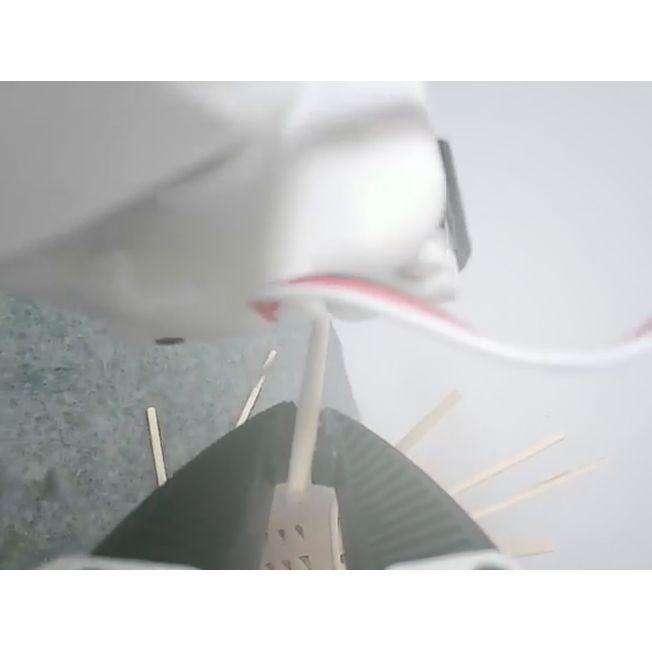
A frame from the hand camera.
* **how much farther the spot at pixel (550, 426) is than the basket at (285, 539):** 12.8 cm
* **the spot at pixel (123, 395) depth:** 36.2 cm
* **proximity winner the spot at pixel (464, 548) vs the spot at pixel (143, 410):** The spot at pixel (464, 548)
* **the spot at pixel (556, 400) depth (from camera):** 39.2 cm
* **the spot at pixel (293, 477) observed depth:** 12.0 cm
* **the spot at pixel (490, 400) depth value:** 43.0 cm
